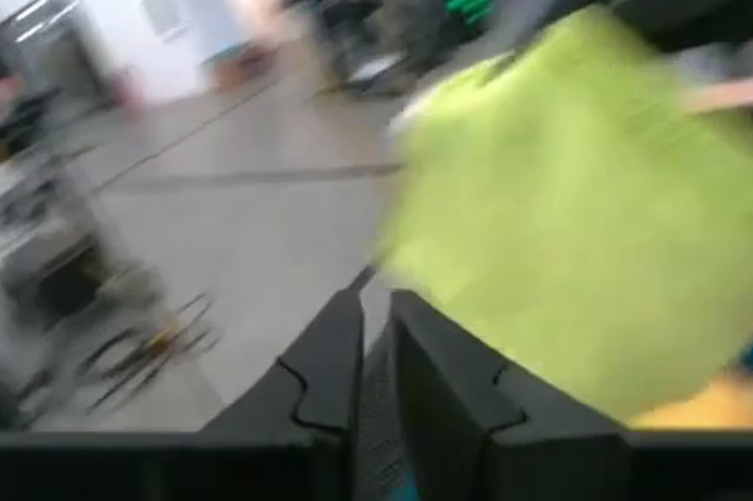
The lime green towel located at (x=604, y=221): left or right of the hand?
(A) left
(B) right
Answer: (B) right
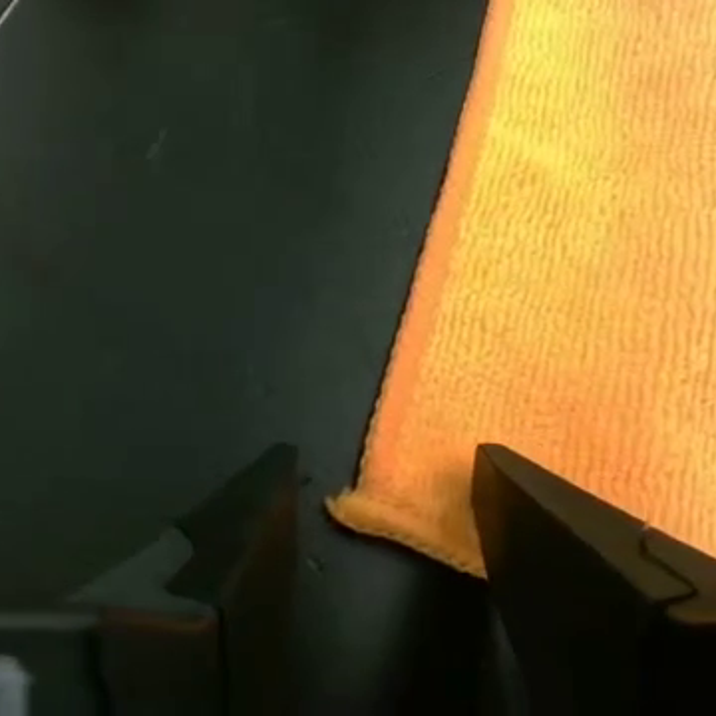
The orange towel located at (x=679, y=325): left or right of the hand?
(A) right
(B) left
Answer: (A) right
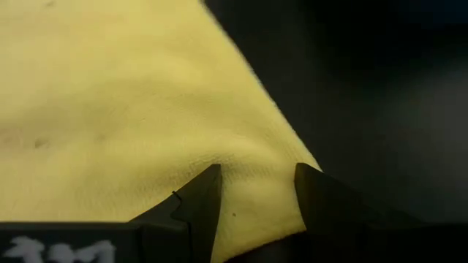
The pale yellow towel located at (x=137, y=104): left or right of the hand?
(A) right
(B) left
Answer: (B) left
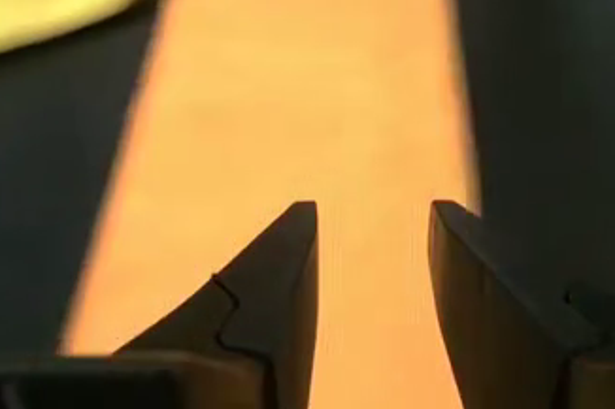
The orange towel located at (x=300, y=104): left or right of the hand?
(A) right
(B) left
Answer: (B) left
